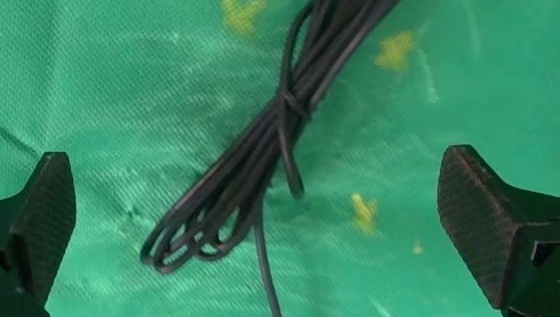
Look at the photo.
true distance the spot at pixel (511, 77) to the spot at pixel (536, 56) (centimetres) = 1.2
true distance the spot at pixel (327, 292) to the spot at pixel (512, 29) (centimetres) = 11.6
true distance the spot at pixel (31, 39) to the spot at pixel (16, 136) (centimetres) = 3.2
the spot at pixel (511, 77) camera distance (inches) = 8.6
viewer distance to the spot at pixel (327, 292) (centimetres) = 22.3
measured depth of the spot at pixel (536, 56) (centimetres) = 22.0
